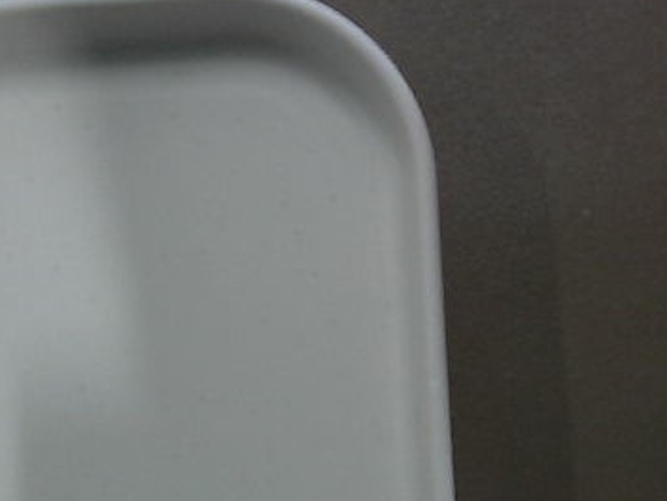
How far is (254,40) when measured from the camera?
0.15 meters

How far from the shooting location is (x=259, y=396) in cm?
15.4

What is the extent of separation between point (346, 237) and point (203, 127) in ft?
0.10

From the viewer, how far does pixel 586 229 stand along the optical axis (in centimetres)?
15.2

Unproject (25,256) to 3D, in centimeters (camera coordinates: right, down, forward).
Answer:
(-5.4, 0.1, 15.6)

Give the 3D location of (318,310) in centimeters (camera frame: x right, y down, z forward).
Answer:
(-0.3, 1.1, 15.4)

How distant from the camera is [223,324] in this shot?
15.5 centimetres

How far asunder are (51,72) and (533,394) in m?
0.10

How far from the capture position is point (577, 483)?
15.2 centimetres

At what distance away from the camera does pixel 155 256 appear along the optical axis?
0.15 meters

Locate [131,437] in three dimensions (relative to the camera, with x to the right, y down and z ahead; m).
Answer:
(-0.035, 0.033, 0.155)

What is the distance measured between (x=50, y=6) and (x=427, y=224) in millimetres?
74

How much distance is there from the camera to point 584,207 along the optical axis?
0.497 feet

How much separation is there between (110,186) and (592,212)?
0.278ft

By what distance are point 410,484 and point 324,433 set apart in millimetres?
18

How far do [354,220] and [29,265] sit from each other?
2.28 inches

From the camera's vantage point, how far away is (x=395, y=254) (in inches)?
6.02

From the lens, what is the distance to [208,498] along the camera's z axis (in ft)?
0.51
